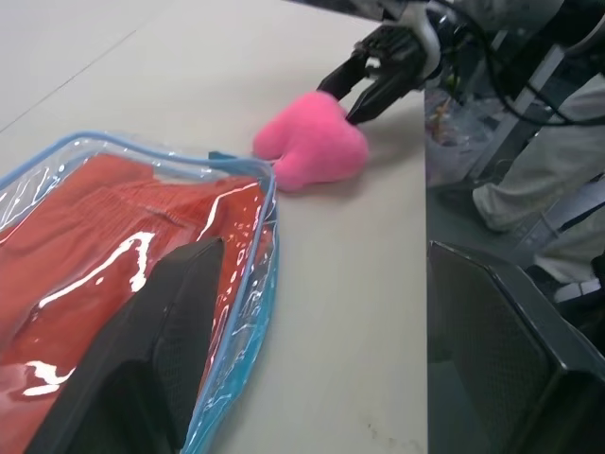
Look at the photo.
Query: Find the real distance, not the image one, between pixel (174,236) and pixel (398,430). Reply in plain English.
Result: The vector from pixel (174,236) to pixel (398,430) has a length of 18.4 cm.
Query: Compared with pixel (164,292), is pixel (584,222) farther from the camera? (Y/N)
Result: Y
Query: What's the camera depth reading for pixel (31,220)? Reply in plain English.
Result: The distance between the camera and pixel (31,220) comes out to 24.3 cm.
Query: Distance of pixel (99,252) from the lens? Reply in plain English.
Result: Pixel (99,252) appears at a camera distance of 23.5 cm.
